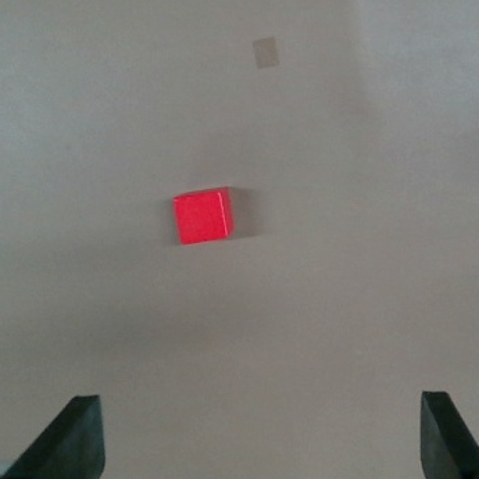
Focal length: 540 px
Prompt: How far is the red block near (203, 211) from the end of the gripper fingers? I need it in centimetres. Just the number.
Response: 39.5

